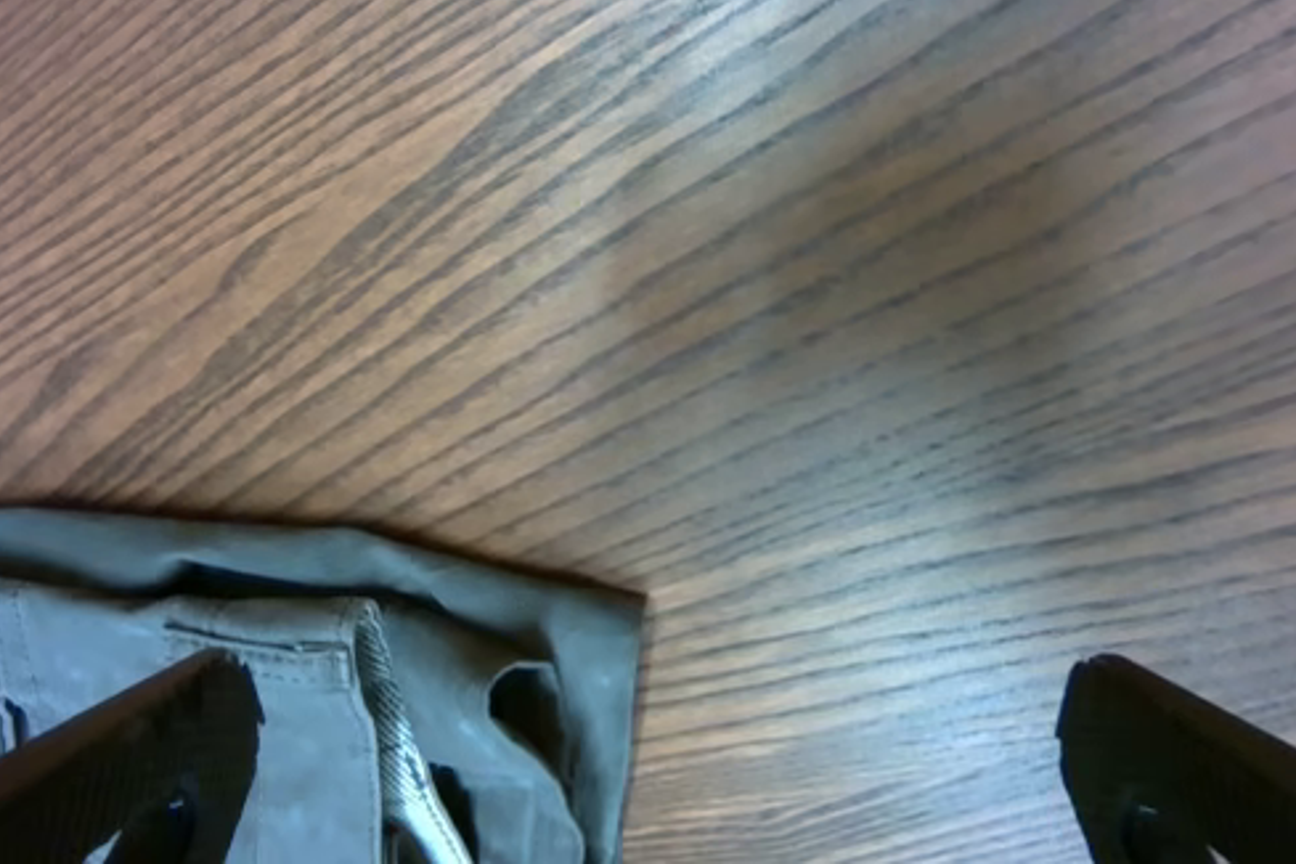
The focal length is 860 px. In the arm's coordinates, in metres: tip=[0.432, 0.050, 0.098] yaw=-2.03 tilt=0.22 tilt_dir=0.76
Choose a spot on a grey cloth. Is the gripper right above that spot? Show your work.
Grey cloth: pixel (515, 648)
Going straight down, the gripper lands at: (757, 384)
Error right in the picture ~ -0.058 m
Error up in the picture ~ -0.074 m
Picture right, in the arm's axes = (cos(yaw), sin(yaw)) = (cos(-2.03), sin(-2.03)) = (-0.443, -0.896)
Picture up, in the arm's axes = (-sin(yaw), cos(yaw)) = (0.896, -0.443)
Move = error right * picture right + error up * picture up = -0.058 * (-0.443, -0.896) + (-0.074) * (0.896, -0.443) = (-0.041, 0.085) m
Target = tip + move = (0.432, 0.050) + (-0.041, 0.085) = (0.391, 0.135) m
Length of the move = sqrt((-0.041)**2 + 0.085**2) = 0.094 m
Lined up (within 0.02 m)? 0.094 >= 0.02, so no
